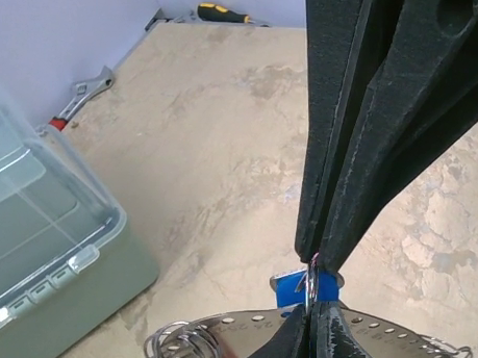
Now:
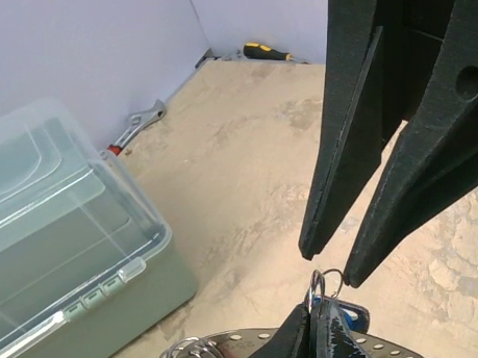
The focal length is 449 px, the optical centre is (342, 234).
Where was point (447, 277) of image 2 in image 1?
[421, 253]
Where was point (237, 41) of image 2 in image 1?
[191, 0]
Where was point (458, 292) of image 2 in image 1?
[432, 269]
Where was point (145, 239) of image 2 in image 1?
[96, 225]
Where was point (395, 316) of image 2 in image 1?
[368, 296]
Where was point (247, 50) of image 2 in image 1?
[201, 11]
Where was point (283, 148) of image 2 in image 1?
[245, 119]
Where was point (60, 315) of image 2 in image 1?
[5, 312]
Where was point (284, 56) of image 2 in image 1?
[242, 18]
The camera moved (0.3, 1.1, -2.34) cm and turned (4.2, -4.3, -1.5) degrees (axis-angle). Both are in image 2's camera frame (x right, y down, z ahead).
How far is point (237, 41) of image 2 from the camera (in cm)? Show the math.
Same point in image 1: (191, 0)
Lens distortion: small
Without the rotation = (191, 0) rotated by (-4.2, 4.3, 1.5) degrees = (237, 42)
Disparity in y = 42 - 41 = 1 px, too small to triangulate
Estimated depth ~ 94.0 cm
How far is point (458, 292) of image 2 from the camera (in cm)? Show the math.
Same point in image 1: (432, 269)
Lens distortion: small
Without the rotation = (432, 269) rotated by (-4.2, 4.3, 1.5) degrees = (467, 306)
Disparity in y = 306 - 292 = 14 px
Pixels from centre = 306 - 234 = 72 px
Depth = (focal length * move down - pixels from centre * move ahead) / disparity = (449 * 1.1 - 72 * (-2.34)) / 14 = (493.9 - (-168.48)) / 14 = 662.38 / 14 = 47.3 cm
